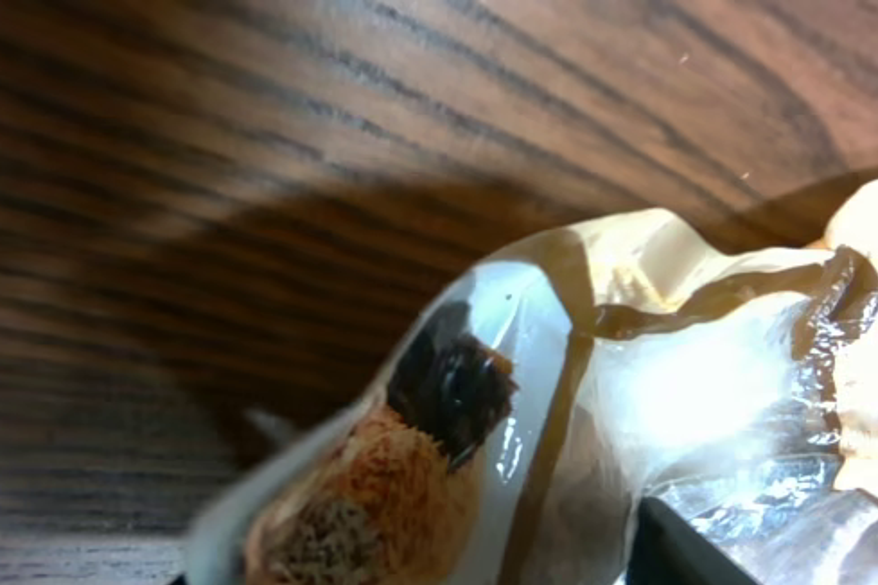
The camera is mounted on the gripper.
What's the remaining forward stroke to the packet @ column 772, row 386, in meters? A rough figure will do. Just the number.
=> 0.02
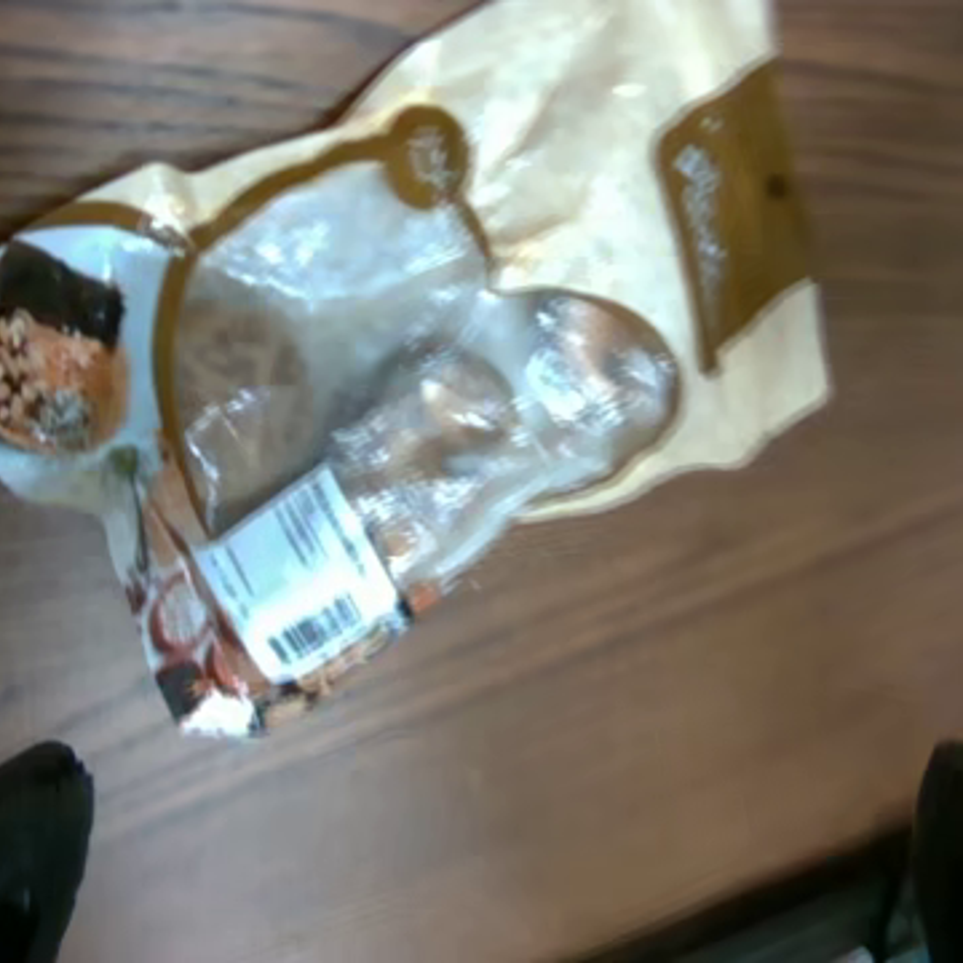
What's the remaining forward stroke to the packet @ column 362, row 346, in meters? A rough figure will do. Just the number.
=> 0.13
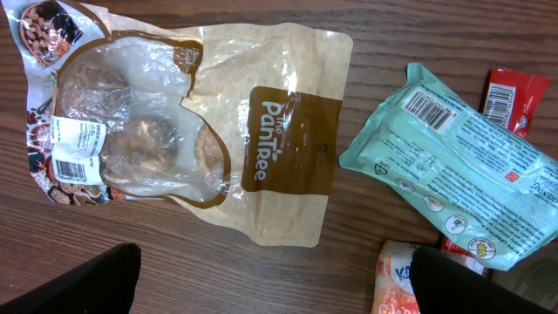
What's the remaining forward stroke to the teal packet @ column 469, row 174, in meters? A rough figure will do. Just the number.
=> 0.08
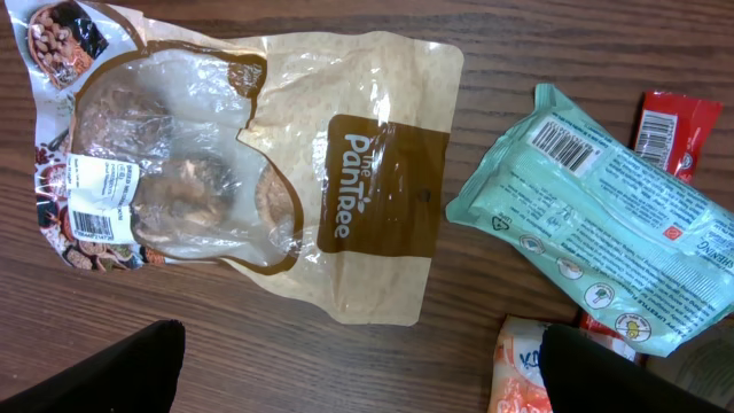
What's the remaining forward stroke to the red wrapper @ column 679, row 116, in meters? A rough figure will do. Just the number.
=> 0.11
